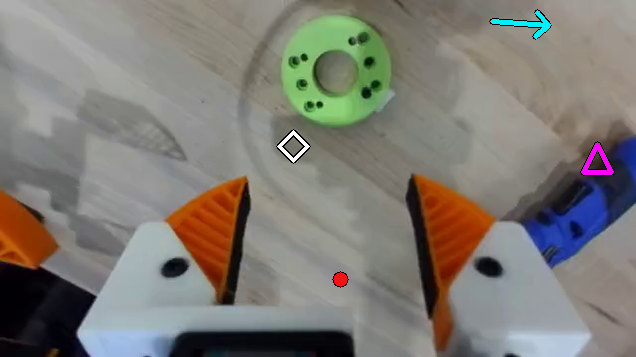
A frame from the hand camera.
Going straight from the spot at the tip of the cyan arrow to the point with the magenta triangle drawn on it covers 13.4 centimetres.
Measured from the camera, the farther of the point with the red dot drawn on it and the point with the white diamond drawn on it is the point with the red dot drawn on it.
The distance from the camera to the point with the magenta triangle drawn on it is 33.3 centimetres.
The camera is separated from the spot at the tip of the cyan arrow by 29.2 centimetres.
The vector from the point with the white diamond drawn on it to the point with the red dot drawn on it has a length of 16.1 centimetres.
